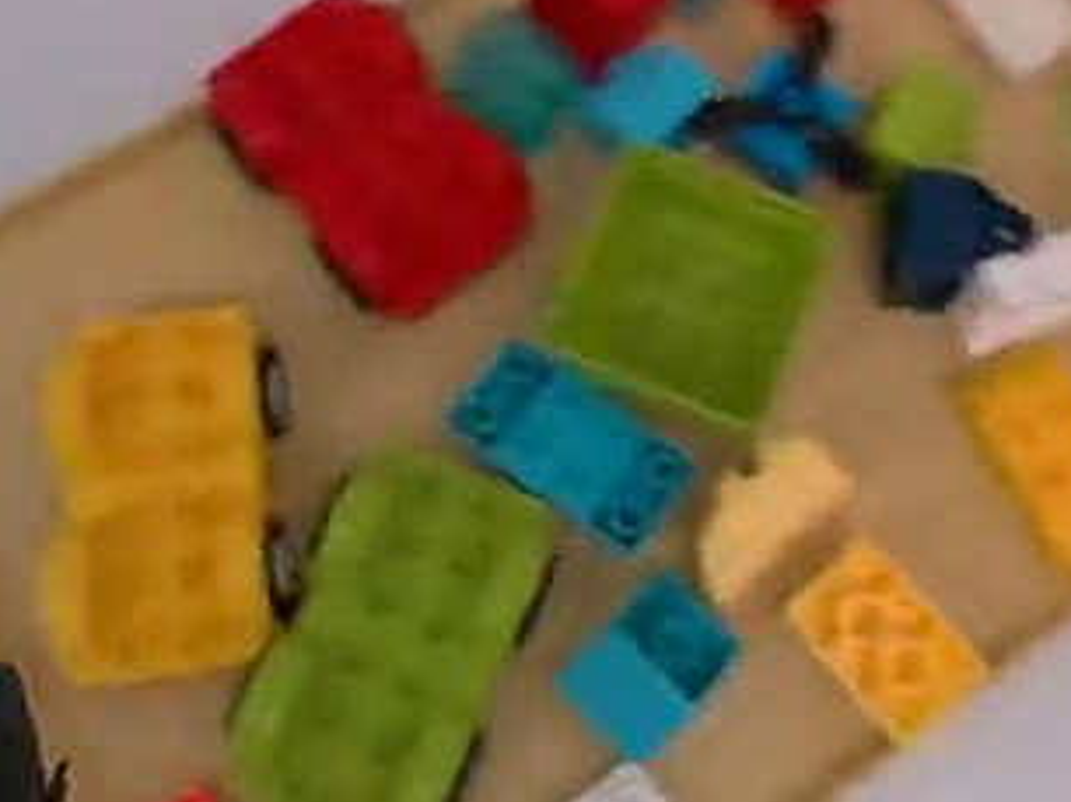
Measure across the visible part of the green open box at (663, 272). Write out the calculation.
Real size ≈ 6.1 cm
Endpoints: (588, 239), (796, 333)
Size in the image = √((796 - 588)² + (333 - 239)²) = 228 px
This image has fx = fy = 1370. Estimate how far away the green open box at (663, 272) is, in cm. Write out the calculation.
Depth = focal length × real size / size in the image = 1370 × 6.1 / 228 = 36.7 cm
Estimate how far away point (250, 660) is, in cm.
35.1
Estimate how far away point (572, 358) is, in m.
0.36
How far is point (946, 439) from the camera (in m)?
0.40
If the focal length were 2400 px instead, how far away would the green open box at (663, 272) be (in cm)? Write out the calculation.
Depth = focal length × real size / size in the image = 2400 × 6.1 / 228 = 64.2 cm
